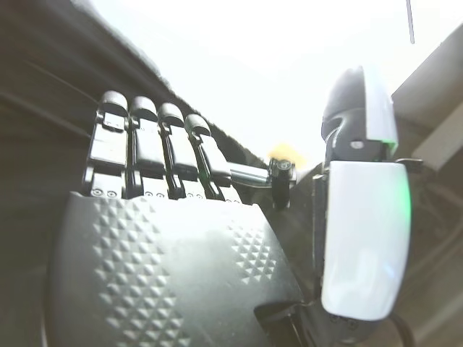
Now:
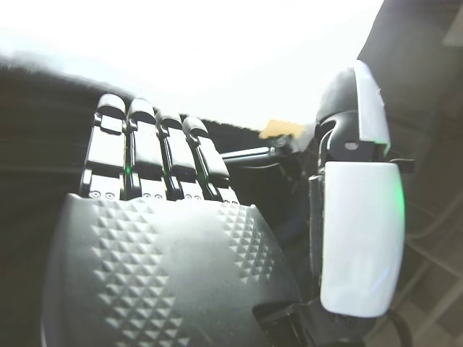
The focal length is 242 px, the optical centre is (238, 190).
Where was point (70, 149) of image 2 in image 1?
[64, 99]
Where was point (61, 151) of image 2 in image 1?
[54, 96]
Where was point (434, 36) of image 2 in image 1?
[403, 149]
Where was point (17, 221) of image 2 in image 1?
out of view
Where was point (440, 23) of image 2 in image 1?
[410, 141]
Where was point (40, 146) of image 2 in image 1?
[34, 81]
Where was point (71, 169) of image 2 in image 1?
[56, 118]
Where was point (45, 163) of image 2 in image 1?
[32, 100]
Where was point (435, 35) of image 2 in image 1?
[404, 148]
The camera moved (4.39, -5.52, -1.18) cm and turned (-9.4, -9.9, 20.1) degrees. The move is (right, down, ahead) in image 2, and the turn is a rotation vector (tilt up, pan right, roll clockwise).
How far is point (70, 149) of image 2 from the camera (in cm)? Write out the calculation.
In image 1: (64, 99)
Lens distortion: small
With the camera's turn undone = (64, 99) rotated by (9.4, 9.9, -20.1) degrees = (88, 121)
Parallax in y = 121 - 149 = -28 px
Pixels from centre = 121 - 190 = -69 px
Depth = (focal length * move down - pixels from centre * move ahead) / parallax = (242 * (-5.52) - (-69) * (-1.18)) / (-28) = (-1335.84 - 81.42) / (-28) = -1417.26 / (-28) = 50.6 cm
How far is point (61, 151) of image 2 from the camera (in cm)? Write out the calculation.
In image 1: (54, 96)
Lens distortion: too large to triangulate
Estimated depth ~ 50.3 cm
